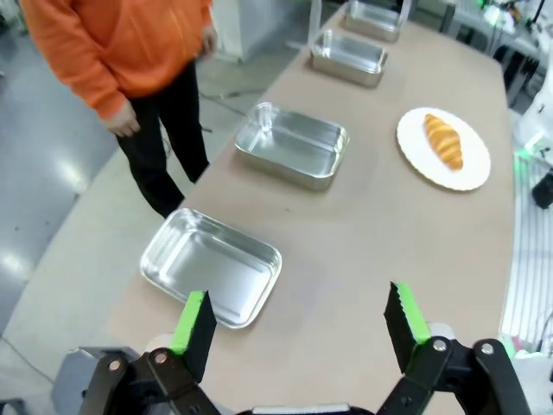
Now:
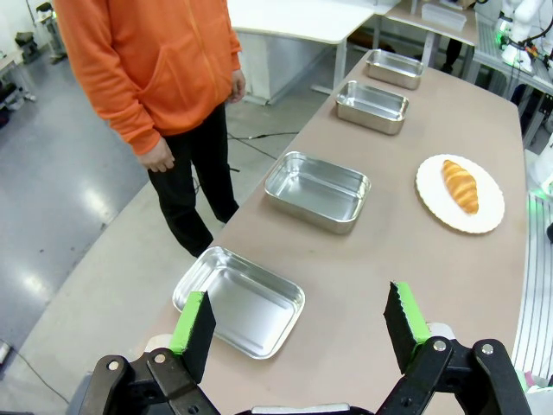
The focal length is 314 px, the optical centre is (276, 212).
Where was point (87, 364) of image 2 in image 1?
[69, 341]
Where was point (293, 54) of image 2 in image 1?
[266, 9]
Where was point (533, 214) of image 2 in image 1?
[517, 174]
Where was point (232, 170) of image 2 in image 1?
[204, 130]
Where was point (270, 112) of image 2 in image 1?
[243, 70]
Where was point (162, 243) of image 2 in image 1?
[136, 209]
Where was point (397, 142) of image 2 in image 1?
[376, 94]
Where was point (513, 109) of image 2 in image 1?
[496, 66]
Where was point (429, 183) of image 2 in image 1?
[411, 137]
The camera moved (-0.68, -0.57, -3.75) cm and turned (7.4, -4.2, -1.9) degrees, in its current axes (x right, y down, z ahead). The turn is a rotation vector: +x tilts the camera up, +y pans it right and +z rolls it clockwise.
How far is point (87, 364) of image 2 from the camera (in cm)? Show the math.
Match in image 1: (69, 341)
Lens distortion: too large to triangulate
Estimated depth ~ 123.0 cm
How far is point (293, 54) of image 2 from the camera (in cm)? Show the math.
Match in image 1: (266, 9)
Lens distortion: too large to triangulate
Estimated depth ~ 227.3 cm
